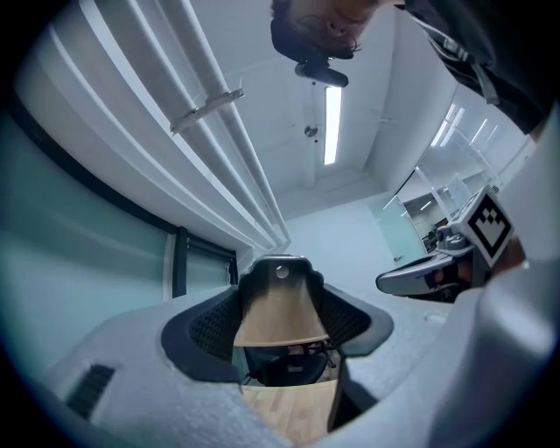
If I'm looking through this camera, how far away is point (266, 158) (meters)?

Its depth is about 2.287 meters.

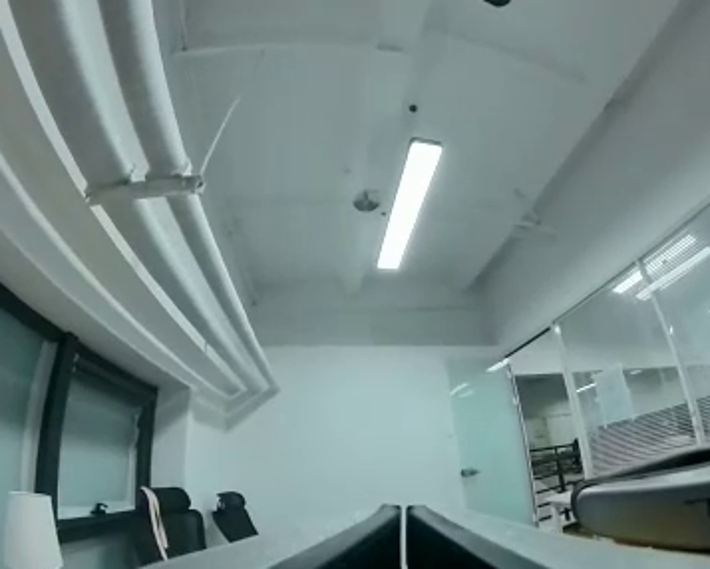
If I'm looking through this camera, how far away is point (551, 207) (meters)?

Its depth is about 2.687 meters.

